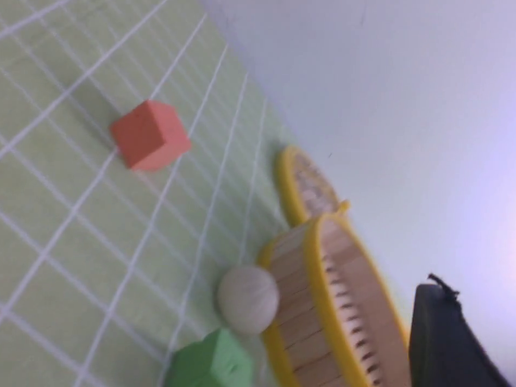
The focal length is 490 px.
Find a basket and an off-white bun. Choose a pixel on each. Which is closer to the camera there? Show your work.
Basket: at (299, 300), depth ≈ 40.8 cm
Off-white bun: at (248, 300), depth ≈ 36.4 cm
Comparison: 36.4 < 40.8
Answer: off-white bun
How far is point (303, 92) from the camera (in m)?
0.77
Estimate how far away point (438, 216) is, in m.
0.88
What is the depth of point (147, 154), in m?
0.34
